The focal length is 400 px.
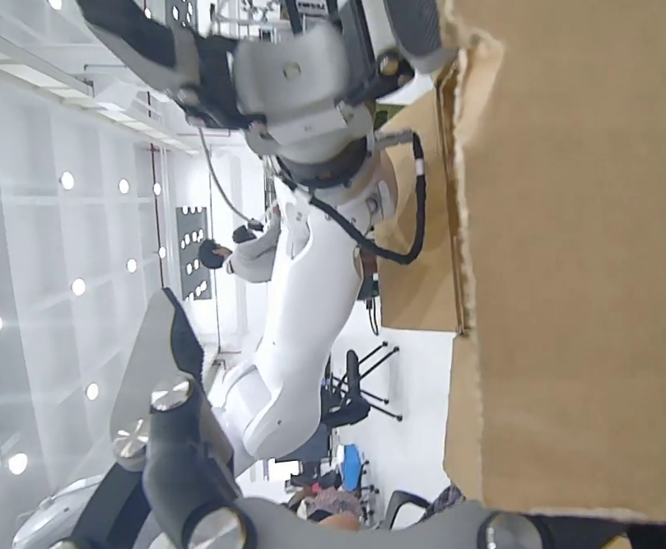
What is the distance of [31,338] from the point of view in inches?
193.80

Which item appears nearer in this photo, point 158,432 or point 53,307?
point 158,432

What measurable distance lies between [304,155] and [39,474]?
6.257 metres

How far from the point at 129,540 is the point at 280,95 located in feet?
0.588

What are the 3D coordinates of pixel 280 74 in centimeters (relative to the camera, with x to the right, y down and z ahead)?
(-2.7, -9.6, 19.2)

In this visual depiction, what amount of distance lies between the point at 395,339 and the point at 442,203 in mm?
3248

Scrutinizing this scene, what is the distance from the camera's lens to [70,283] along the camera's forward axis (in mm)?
5472

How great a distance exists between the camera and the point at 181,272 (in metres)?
6.994

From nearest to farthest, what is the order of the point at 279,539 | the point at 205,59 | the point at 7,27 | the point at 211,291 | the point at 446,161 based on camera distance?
the point at 279,539 < the point at 205,59 < the point at 446,161 < the point at 7,27 < the point at 211,291

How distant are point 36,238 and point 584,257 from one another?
612.7 centimetres

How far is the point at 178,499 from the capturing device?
0.070 metres

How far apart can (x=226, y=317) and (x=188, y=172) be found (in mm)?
2529

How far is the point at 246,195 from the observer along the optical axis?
20.719 ft

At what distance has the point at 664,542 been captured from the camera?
0.202 ft

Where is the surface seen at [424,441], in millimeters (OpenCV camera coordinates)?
(618, 1183, 2690)

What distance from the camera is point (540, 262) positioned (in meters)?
0.049

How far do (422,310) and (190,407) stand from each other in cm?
32.1

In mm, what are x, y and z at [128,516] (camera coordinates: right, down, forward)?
(-40, 47, 80)

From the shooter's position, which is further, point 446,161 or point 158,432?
point 446,161

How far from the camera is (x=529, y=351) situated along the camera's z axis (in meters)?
0.050

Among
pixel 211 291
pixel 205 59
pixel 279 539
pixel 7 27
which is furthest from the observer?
pixel 211 291

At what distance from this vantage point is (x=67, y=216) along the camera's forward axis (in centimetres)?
543.5

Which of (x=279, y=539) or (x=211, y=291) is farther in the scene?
(x=211, y=291)
